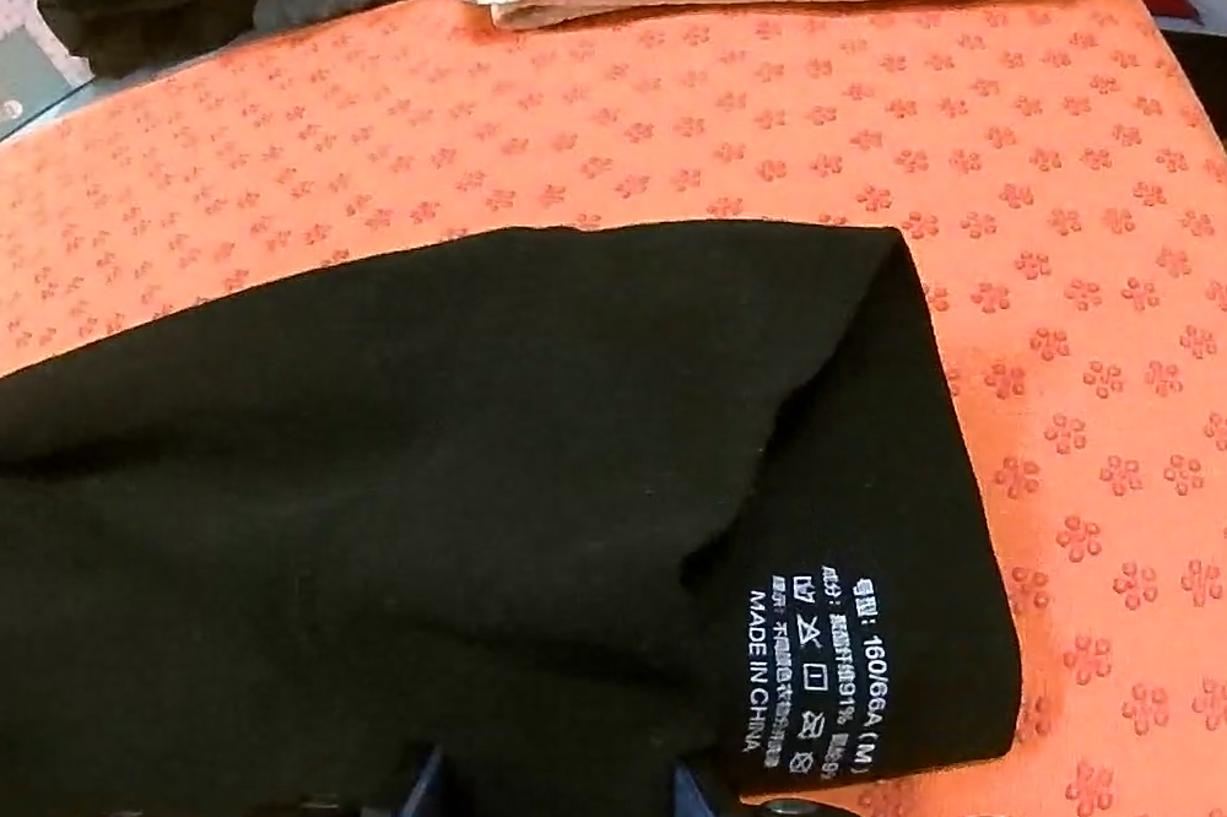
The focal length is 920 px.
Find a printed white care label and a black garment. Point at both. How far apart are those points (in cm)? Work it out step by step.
Printed white care label: pixel (817, 655), depth ≈ 16.3 cm
Black garment: pixel (497, 494), depth ≈ 15.0 cm
Difference across the image ≈ 6.5 cm
Depth difference = 16.3 − 15.0 = 1.3 cm
Total distance = √(difference across the image² + depth difference²) = √(6.5² + 1.3²) = 6.6 cm
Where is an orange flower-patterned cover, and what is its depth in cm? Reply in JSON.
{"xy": [1205, 744], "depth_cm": 15.6}
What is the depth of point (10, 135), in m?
0.492
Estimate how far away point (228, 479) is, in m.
0.182
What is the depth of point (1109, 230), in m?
0.220
